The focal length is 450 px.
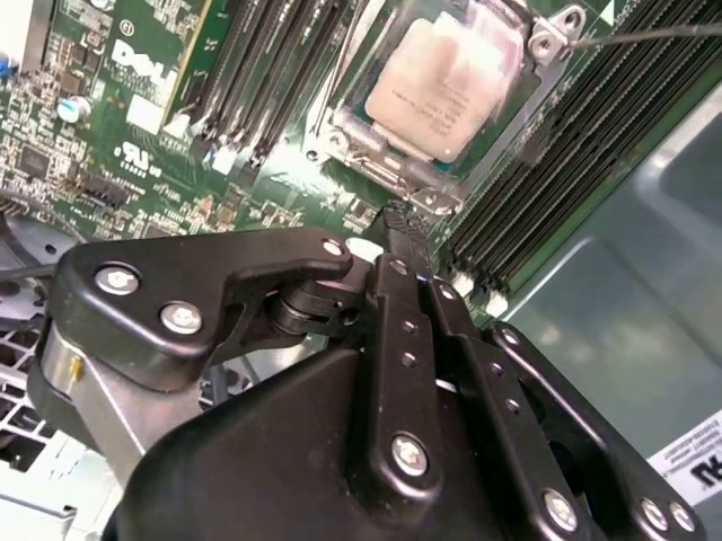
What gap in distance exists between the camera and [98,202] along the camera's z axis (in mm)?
203

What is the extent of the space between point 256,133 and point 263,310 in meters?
0.10

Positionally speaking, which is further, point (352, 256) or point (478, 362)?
point (352, 256)

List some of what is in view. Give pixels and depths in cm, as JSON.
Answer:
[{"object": "shiny cpu cover", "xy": [442, 90], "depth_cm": 16.7}, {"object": "thin metal lever rod", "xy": [668, 33], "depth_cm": 15.8}]

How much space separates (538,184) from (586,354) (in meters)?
0.07

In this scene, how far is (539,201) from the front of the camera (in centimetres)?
19.5

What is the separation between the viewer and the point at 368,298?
0.11 metres

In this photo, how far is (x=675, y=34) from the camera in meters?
0.16

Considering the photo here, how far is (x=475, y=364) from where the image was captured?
0.304 feet

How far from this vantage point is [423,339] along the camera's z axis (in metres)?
0.09

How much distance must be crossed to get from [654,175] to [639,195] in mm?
10

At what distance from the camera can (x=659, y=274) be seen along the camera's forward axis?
0.16 metres

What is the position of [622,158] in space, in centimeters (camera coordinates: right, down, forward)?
(11.0, -4.6, 18.5)

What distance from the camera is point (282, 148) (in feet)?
0.61

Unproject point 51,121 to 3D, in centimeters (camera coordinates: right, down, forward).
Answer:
(-12.8, -6.1, 18.4)

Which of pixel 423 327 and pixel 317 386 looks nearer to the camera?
pixel 317 386

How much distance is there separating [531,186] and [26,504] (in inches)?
10.04

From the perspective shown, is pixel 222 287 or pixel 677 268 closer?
pixel 222 287
